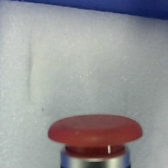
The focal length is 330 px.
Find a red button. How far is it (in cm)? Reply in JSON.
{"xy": [95, 131], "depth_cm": 13.9}
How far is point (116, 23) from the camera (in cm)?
21.5
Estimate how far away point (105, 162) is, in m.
0.136
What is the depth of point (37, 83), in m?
0.220
